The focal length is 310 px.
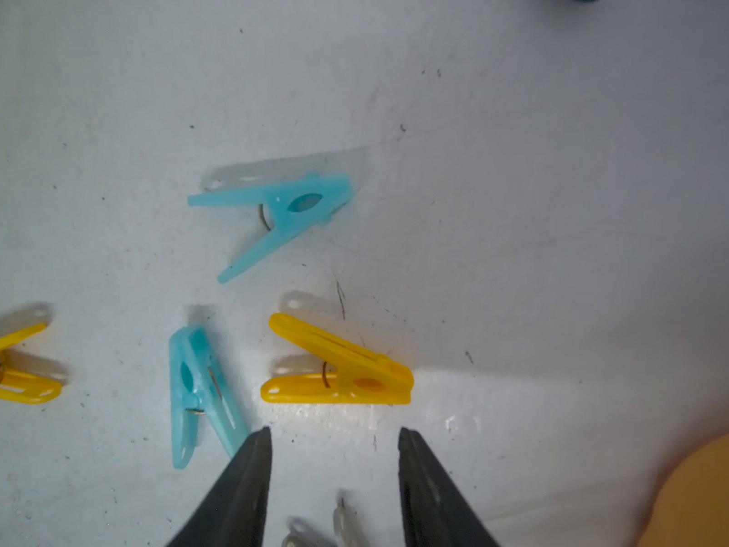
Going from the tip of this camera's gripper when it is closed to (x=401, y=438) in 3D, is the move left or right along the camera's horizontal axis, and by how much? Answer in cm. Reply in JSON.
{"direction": "right", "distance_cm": 1.9}

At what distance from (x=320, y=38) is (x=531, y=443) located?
15.7 centimetres

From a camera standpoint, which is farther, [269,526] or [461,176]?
[269,526]

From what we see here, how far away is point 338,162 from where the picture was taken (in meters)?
0.11

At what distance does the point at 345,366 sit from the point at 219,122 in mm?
92

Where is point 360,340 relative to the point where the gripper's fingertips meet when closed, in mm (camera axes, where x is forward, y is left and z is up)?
(23, -6, 27)

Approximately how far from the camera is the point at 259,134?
104 mm

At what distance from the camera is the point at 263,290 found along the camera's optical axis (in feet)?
0.38

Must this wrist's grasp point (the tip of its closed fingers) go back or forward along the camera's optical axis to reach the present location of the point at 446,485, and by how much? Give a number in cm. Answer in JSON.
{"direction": "back", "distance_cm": 2.2}

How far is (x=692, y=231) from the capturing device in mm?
111

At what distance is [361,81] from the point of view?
0.10 m

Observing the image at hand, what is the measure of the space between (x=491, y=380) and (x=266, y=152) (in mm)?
114

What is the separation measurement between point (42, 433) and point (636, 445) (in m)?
0.25

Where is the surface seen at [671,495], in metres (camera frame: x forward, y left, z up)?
(0.124, -0.113, -0.077)

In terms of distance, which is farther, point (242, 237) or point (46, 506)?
point (46, 506)

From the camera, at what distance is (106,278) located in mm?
113

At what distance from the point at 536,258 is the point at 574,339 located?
0.03m

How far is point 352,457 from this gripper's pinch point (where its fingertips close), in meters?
0.04

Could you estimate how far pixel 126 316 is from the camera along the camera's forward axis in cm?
11.6

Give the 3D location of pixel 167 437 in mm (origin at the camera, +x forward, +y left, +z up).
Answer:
(126, 86, -67)

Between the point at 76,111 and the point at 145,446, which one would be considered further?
the point at 145,446

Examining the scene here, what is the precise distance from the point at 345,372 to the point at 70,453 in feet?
0.45

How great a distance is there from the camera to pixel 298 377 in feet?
0.38

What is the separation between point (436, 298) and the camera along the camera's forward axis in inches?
4.54

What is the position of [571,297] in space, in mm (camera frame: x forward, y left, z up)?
(115, -72, -8)
